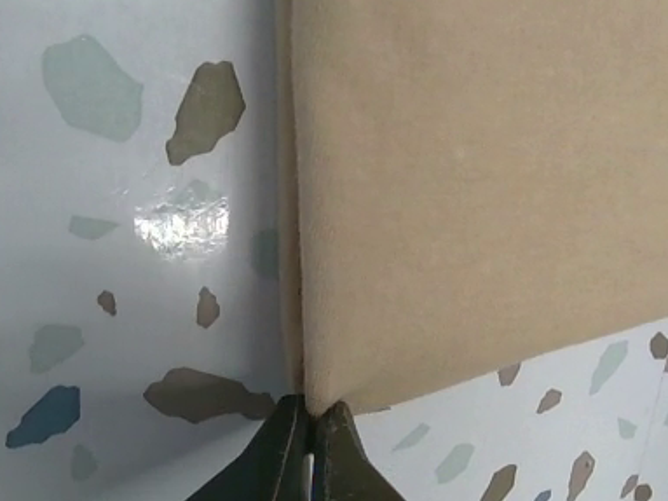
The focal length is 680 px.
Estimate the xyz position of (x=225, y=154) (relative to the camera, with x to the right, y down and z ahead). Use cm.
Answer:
(-2.1, -1.8, 13.2)

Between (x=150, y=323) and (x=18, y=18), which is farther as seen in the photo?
(x=150, y=323)

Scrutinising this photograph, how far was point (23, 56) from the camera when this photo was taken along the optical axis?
0.111 meters

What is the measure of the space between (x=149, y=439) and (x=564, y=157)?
0.378 feet

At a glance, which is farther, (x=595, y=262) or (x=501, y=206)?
(x=595, y=262)

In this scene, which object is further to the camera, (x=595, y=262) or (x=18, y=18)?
(x=595, y=262)

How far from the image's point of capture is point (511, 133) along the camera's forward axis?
0.509 ft

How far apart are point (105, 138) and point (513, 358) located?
11.9 centimetres

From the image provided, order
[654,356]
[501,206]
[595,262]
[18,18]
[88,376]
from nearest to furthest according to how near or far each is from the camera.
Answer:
[18,18] → [88,376] → [501,206] → [595,262] → [654,356]

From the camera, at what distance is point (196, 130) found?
0.421 feet

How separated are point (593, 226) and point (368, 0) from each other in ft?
0.282

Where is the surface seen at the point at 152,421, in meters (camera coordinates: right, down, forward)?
(-0.038, 0.036, 0.141)

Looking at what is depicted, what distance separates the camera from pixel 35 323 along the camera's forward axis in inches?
4.87

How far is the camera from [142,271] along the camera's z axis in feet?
0.429

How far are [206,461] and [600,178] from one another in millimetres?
118

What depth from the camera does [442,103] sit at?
14.4 cm

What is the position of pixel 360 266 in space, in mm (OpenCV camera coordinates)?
(6, 3, 144)

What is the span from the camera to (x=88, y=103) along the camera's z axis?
118 mm

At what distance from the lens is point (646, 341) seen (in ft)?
0.727

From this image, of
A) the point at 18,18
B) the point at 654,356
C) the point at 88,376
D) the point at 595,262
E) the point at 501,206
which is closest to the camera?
the point at 18,18

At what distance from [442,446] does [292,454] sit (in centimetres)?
9.2

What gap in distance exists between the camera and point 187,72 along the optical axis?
0.409 ft

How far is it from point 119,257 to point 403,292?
0.061 m
